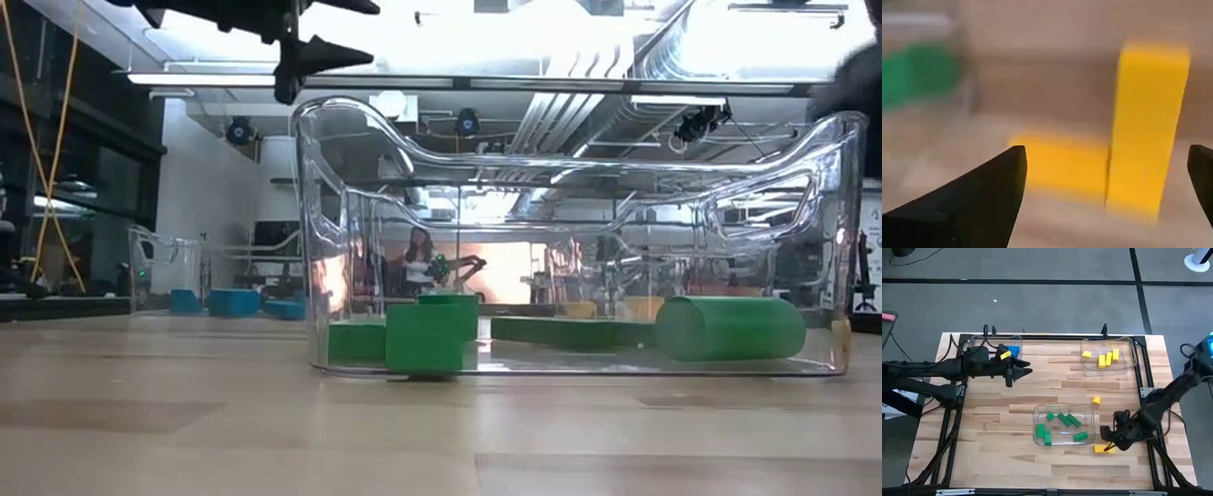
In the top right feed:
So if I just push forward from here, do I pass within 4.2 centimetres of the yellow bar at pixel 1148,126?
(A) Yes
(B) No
A
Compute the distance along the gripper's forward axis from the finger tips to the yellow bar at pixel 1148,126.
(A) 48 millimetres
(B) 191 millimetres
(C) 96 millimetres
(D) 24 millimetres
D
